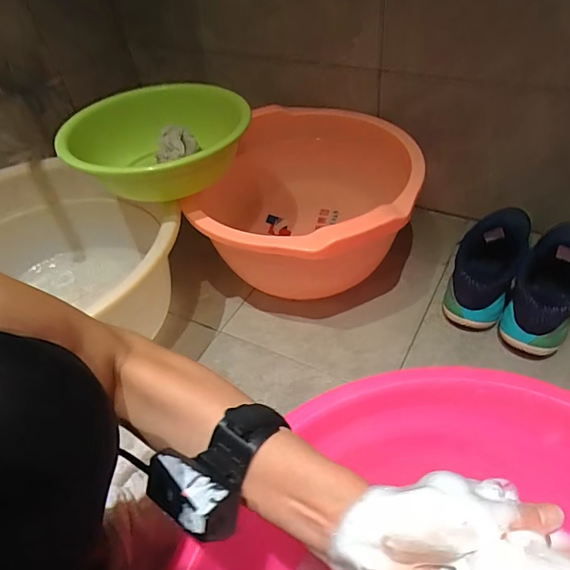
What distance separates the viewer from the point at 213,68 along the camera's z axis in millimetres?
996

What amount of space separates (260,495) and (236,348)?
44.1cm

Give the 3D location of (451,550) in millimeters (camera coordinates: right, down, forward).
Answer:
(93, 148, 227)

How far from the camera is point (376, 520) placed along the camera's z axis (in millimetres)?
242

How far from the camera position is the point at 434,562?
0.23 metres

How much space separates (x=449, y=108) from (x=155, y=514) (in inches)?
31.13

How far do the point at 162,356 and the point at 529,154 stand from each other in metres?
0.74

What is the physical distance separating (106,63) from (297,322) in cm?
87.4

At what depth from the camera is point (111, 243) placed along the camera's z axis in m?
0.89

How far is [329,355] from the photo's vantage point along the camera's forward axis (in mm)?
686

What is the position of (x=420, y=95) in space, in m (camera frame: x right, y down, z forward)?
(0.244, -0.336, 0.790)

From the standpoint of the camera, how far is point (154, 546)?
487 millimetres

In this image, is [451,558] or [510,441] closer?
[451,558]

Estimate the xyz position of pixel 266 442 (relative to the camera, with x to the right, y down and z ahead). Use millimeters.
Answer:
(-12, 108, 293)

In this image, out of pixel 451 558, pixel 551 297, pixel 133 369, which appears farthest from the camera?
pixel 551 297

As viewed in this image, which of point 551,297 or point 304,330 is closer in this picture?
point 551,297

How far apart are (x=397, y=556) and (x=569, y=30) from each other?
2.398 ft

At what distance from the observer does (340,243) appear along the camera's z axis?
23.06 inches

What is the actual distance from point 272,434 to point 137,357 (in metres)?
0.12

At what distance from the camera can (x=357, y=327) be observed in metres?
0.71

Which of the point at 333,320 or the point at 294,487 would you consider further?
the point at 333,320

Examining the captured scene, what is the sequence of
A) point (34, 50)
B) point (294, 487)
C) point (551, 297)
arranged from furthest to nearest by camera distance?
point (34, 50) → point (551, 297) → point (294, 487)

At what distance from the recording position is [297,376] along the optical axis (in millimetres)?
664
